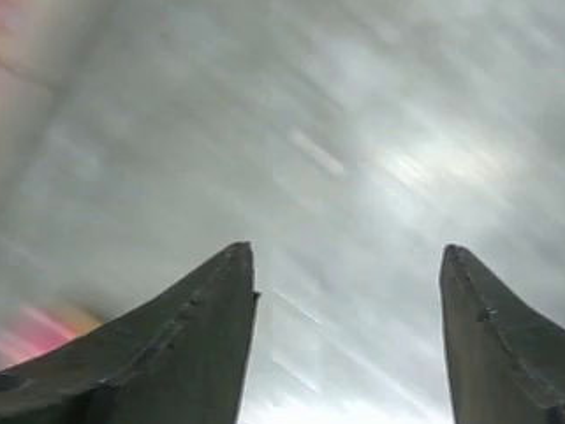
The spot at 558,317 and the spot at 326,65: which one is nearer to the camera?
The spot at 558,317
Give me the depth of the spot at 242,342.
About 13.9 centimetres
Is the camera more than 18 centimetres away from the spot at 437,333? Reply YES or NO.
YES
